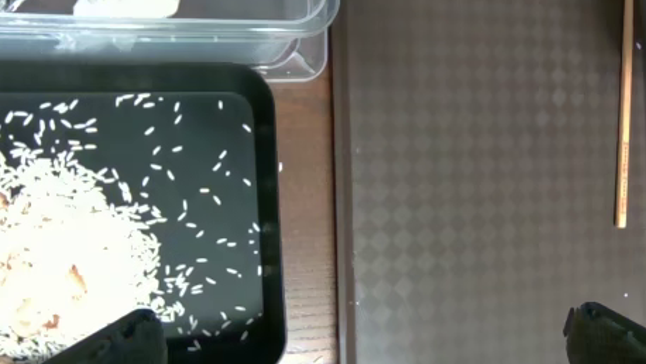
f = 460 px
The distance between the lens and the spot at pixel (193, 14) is 11.8 inches.
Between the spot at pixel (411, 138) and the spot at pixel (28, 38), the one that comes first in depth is the spot at pixel (28, 38).
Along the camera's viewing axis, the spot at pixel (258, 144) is 12.2 inches out.
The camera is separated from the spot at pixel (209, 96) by 12.0 inches.
